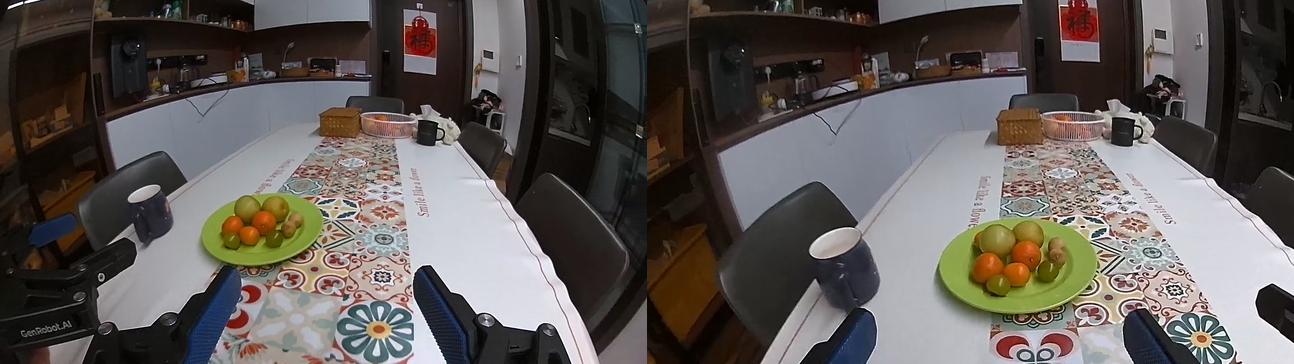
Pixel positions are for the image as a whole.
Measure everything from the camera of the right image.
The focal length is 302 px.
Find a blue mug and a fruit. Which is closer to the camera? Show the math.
Blue mug: pixel (846, 269), depth ≈ 33.9 cm
Fruit: pixel (1013, 258), depth ≈ 40.3 cm
Compare the depths: 33.9 < 40.3
Closer to the camera: blue mug
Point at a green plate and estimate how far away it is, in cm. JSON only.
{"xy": [1052, 299], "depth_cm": 34.5}
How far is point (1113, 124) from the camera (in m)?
0.98
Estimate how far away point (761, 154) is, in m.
0.76
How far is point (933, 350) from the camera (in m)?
0.31
